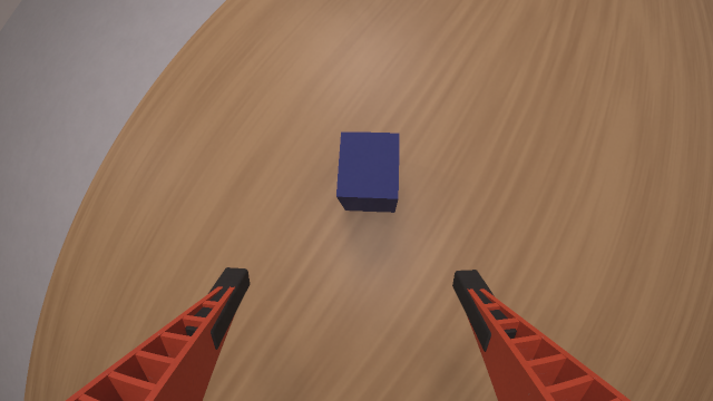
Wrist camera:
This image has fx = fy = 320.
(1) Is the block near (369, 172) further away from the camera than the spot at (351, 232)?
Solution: no
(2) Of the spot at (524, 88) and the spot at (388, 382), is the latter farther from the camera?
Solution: no
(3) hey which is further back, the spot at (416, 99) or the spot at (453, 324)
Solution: the spot at (416, 99)
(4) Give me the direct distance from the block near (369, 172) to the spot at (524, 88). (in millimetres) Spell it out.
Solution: one hundred fourteen millimetres
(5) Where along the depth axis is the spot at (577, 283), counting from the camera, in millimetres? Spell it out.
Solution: one hundred thirty-five millimetres
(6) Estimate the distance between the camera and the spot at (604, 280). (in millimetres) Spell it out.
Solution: one hundred thirty-four millimetres
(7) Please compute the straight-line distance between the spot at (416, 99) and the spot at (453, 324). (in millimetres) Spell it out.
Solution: one hundred seventeen millimetres
